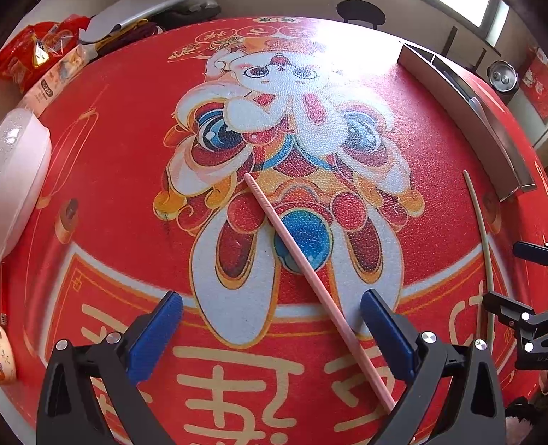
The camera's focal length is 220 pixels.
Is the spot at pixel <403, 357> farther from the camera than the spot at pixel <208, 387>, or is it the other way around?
The spot at pixel <208, 387>.
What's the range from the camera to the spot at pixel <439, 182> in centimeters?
About 14.7 cm.
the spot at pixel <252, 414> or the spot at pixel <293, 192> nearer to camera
The spot at pixel <252, 414>.
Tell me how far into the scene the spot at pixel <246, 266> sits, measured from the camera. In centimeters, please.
About 12.0 cm.
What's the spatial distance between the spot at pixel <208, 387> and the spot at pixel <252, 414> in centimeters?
About 3.0 cm.
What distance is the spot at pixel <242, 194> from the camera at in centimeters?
About 13.8 cm.
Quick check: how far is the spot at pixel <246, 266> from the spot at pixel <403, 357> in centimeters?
About 9.3 cm.
